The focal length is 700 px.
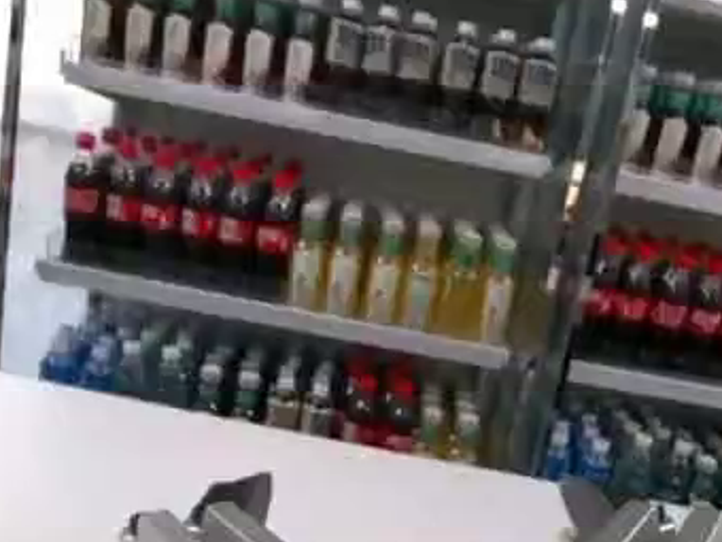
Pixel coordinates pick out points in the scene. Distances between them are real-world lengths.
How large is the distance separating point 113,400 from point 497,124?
94.1 centimetres

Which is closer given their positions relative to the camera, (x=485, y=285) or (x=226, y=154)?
(x=485, y=285)

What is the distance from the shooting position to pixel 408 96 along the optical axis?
1300 mm

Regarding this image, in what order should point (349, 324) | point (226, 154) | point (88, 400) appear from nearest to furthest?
point (88, 400) < point (349, 324) < point (226, 154)

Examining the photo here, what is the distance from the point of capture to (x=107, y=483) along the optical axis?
0.463 meters

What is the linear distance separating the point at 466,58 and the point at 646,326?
1.976ft

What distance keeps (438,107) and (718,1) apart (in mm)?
510

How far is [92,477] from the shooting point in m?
0.465

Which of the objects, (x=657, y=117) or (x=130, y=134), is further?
(x=130, y=134)

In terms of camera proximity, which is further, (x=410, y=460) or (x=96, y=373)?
(x=96, y=373)

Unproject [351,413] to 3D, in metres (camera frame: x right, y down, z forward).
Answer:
(-0.018, 0.270, 1.317)

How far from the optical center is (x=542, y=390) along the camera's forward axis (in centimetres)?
120.8

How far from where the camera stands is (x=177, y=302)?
1.287 m

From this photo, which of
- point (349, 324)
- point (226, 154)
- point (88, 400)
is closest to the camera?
point (88, 400)

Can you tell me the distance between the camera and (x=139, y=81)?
1.258 m

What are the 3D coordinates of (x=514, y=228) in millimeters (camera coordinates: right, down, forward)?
(328, -89, 1494)

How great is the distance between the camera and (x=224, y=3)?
1.278 metres

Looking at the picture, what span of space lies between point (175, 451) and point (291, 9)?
0.968m

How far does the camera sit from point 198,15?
128.5 cm

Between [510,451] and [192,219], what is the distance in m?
0.711

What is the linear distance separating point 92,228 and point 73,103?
1.826ft

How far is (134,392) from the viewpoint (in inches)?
51.78

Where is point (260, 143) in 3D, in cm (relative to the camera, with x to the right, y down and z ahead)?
(-21.7, -27.3, 154.1)
